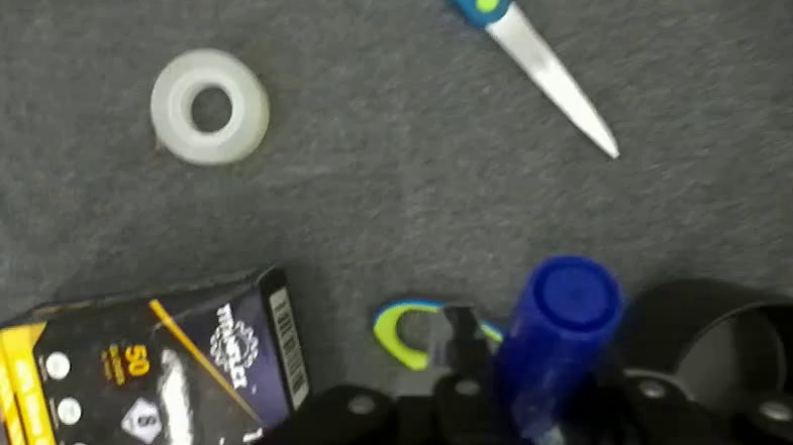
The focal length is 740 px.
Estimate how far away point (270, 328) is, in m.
0.321
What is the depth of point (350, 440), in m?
0.112
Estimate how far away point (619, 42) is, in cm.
35.2
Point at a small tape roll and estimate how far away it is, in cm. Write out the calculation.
Pixel: (206, 70)
Edges: (151, 107), (269, 107)
Size in the image = 269 - 151 = 118 px
Physical size ~ 5.6 cm
Depth = focal length * physical size / size in the image = 740 * 5.6 / 118 = 35.1 cm
